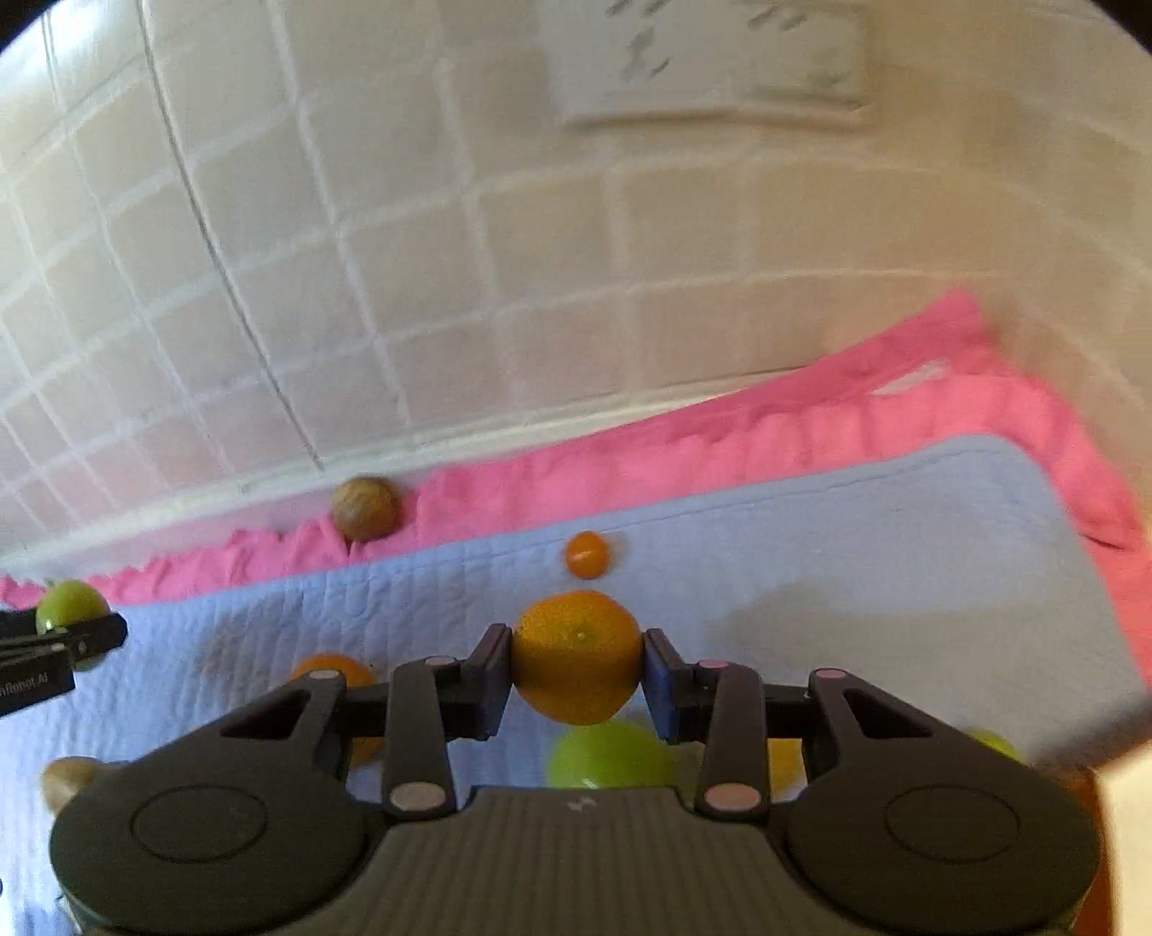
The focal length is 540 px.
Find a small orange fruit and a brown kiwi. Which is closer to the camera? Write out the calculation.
Small orange fruit: pixel (587, 555), depth: about 27.0 cm
Brown kiwi: pixel (366, 508), depth: about 30.9 cm
Comparison: 27.0 < 30.9
Closer: small orange fruit
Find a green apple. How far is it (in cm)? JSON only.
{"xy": [613, 757], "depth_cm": 18.1}
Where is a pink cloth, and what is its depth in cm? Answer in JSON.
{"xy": [721, 440], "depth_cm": 31.2}
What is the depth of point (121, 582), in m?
0.306
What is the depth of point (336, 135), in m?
0.195
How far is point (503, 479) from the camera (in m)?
0.333
